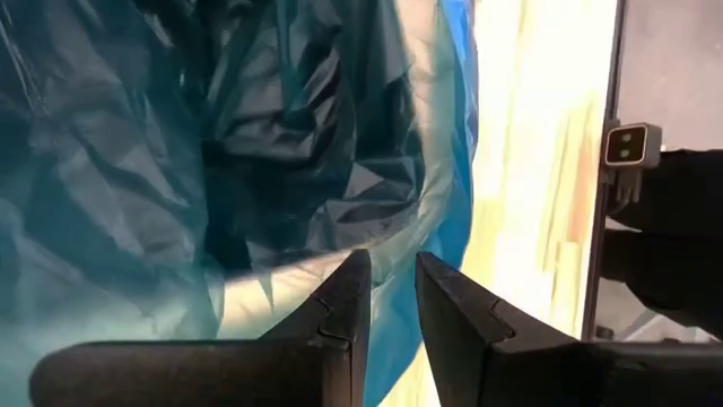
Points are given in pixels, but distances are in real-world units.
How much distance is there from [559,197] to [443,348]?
0.409 m

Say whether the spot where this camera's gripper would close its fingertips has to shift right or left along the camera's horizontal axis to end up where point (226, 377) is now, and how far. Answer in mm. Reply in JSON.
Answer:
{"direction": "left", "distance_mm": 23}

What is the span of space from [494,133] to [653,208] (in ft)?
1.809

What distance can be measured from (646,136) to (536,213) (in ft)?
0.478

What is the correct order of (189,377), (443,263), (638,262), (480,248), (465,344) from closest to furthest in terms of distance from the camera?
1. (189,377)
2. (465,344)
3. (443,263)
4. (480,248)
5. (638,262)

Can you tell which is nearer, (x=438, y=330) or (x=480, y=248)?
(x=438, y=330)

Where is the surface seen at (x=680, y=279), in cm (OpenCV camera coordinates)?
(60.2, 13.8, 68.9)

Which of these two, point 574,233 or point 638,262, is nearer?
point 574,233

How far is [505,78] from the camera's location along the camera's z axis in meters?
0.402

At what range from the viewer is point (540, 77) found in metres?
0.418

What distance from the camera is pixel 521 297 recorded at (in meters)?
0.413

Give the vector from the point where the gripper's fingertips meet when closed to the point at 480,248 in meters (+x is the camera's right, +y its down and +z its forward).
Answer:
(0.115, 0.025, 0.285)

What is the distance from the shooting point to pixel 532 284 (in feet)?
1.367

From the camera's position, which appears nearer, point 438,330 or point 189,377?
point 189,377

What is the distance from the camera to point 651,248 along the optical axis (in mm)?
736

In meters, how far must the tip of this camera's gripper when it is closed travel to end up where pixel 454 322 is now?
0.037

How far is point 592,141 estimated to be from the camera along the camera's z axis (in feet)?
1.455

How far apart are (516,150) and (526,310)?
0.181m

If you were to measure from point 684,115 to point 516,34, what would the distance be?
6.638ft

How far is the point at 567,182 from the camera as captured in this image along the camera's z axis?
0.431 m

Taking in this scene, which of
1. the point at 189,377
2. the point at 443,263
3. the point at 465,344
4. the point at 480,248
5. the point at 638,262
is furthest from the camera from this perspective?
the point at 638,262

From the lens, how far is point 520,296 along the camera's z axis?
0.412 metres

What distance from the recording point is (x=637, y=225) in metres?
0.755

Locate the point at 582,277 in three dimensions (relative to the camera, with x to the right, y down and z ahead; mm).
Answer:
(264, 85, 440)

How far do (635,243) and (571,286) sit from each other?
463 mm

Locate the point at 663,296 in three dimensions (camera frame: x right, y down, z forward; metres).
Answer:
(0.596, 0.178, 0.721)

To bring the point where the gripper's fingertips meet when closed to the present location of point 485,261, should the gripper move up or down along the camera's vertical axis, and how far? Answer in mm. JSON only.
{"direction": "down", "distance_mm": 40}
